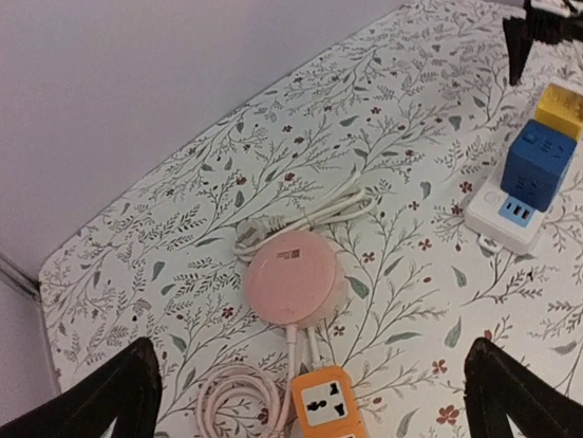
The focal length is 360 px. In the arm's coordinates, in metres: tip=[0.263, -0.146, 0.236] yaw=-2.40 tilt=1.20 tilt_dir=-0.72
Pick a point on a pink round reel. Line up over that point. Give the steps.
Pink round reel: at (296, 284)
Where the gripper would land: (379, 421)
Offset right in the picture ≈ -0.067 m
Offset up in the picture ≈ 0.131 m
Picture right, in the arm's axes = (cos(yaw), sin(yaw)) = (cos(-2.40), sin(-2.40)) = (-0.737, -0.675)
Picture up, in the arm's axes = (-sin(yaw), cos(yaw)) = (0.675, -0.737)
Move = offset right × picture right + offset up × picture up = -0.067 × (-0.737, -0.675) + 0.131 × (0.675, -0.737) = (0.138, -0.051) m
Target = tip + move = (0.263, -0.146) + (0.138, -0.051) = (0.401, -0.197) m
Length of the move = √(0.138² + (-0.051)²) = 0.147 m
Lined up before the move (within 0.02 m)? 0.147 ≥ 0.02, so no
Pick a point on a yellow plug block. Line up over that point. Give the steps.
Yellow plug block: at (561, 110)
Where the gripper would land: (379, 421)
Offset right in the picture ≈ 0.242 m
Offset up in the picture ≈ 0.254 m
Picture right, in the arm's axes = (cos(yaw), sin(yaw)) = (cos(-2.40), sin(-2.40)) = (-0.737, -0.675)
Picture up, in the arm's axes = (-sin(yaw), cos(yaw)) = (0.675, -0.737)
Move = offset right × picture right + offset up × picture up = 0.242 × (-0.737, -0.675) + 0.254 × (0.675, -0.737) = (-0.007, -0.351) m
Target = tip + move = (0.263, -0.146) + (-0.007, -0.351) = (0.256, -0.497) m
Length of the move = √((-0.007)² + (-0.351)²) = 0.351 m
Lined up before the move (within 0.02 m)? 0.351 ≥ 0.02, so no
